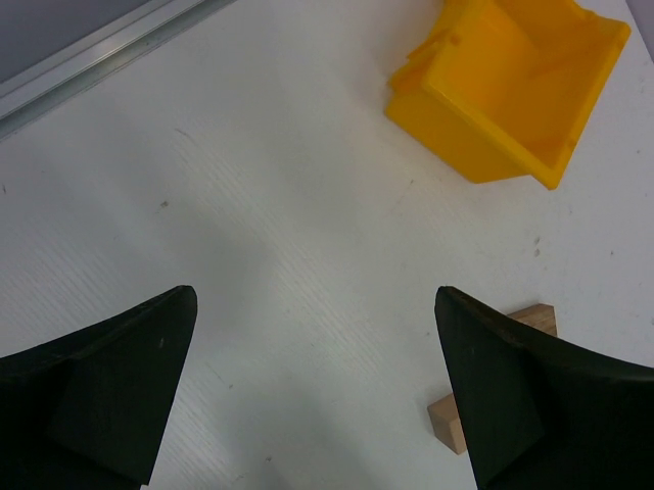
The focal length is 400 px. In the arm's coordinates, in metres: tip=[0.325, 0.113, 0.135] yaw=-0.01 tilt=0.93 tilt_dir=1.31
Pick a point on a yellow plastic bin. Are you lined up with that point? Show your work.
Yellow plastic bin: at (501, 87)
Going straight down, the gripper lands at: (256, 292)
Offset right in the picture ≈ 0.208 m
Offset up in the picture ≈ 0.175 m
Picture right, in the arm's axes = (cos(yaw), sin(yaw)) = (cos(-0.01), sin(-0.01)) = (1.000, -0.010)
Picture up, in the arm's axes = (-sin(yaw), cos(yaw)) = (0.010, 1.000)
Move = offset right * picture right + offset up * picture up = 0.208 * (1.000, -0.010) + 0.175 * (0.010, 1.000) = (0.210, 0.173) m
New position = tip + move = (0.325, 0.113) + (0.210, 0.173) = (0.535, 0.286) m
Distance to move = sqrt(0.210^2 + 0.173^2) = 0.272 m
Lined up (within 0.02 m)? 0.272 >= 0.02, so no
